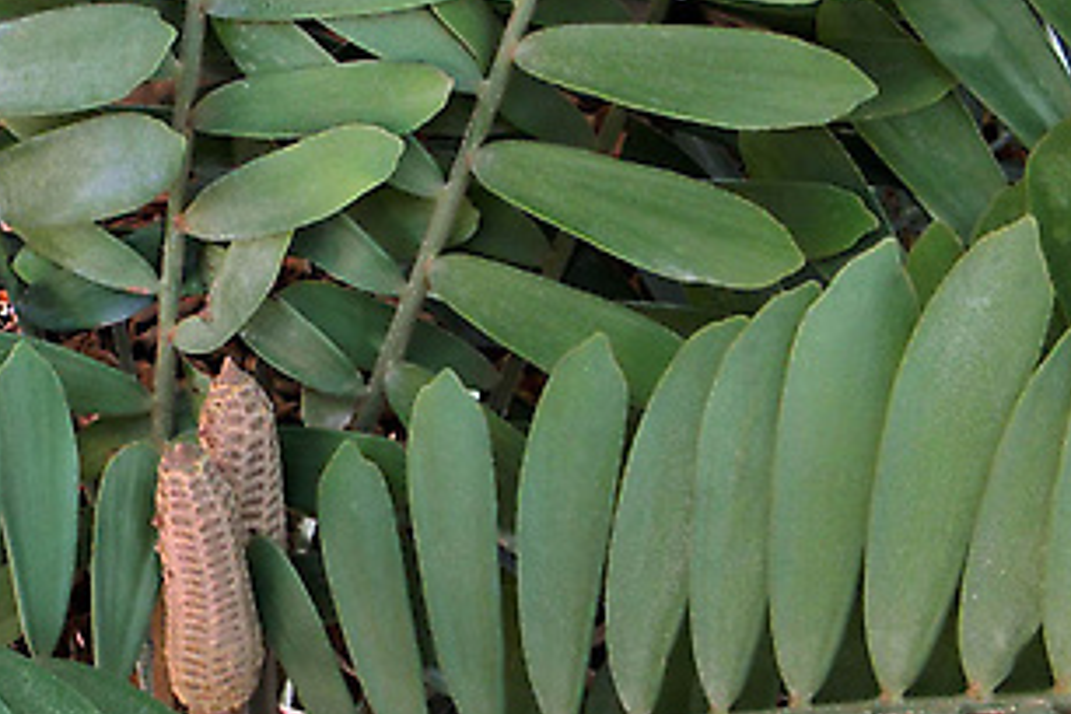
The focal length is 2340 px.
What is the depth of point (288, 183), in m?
0.865
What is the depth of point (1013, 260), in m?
0.660
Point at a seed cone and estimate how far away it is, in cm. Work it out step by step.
Location: (204, 586)
Opposite edges: (183, 446), (222, 712)
Size in pixels = √((222 − 183)² + (712 − 446)²) = 269 px
Actual size ≈ 8.8 cm
Distance from the camera = focal length × actual size / size in pixels = 2340 × 8.8 / 269 = 76.6 cm
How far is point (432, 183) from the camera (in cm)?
90.3
